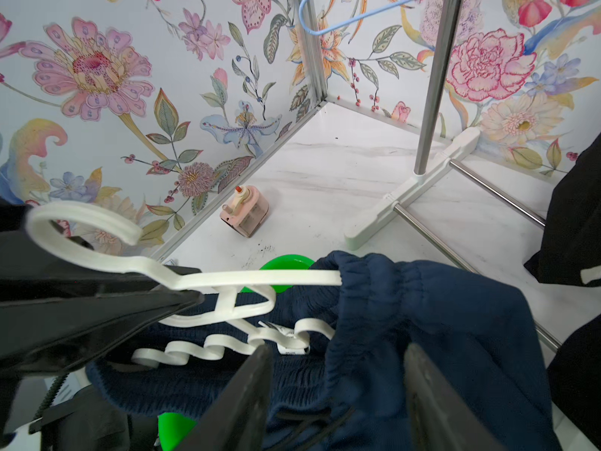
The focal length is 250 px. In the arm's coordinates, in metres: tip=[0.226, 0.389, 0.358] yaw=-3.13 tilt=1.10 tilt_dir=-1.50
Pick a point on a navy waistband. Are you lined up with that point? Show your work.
Navy waistband: pixel (375, 289)
Spot straight below the gripper: (367, 400)
Gap right in the image ~ 0.016 m
Gap up in the image ~ 0.032 m
Image right, in the arm's axes = (cos(yaw), sin(yaw)) = (cos(-3.13), sin(-3.13)) = (-1.000, -0.012)
Image up, in the arm's axes = (-sin(yaw), cos(yaw)) = (0.012, -1.000)
Move = gap right * image right + gap up * image up = 0.016 * (-1.000, -0.012) + 0.032 * (0.012, -1.000) = (-0.016, -0.032) m
Goal = tip + move = (0.226, 0.389) + (-0.016, -0.032) = (0.210, 0.357) m
Distance to move = sqrt((-0.016)**2 + (-0.032)**2) = 0.036 m
Lined up (within 0.02 m)? 0.036 >= 0.02, so no
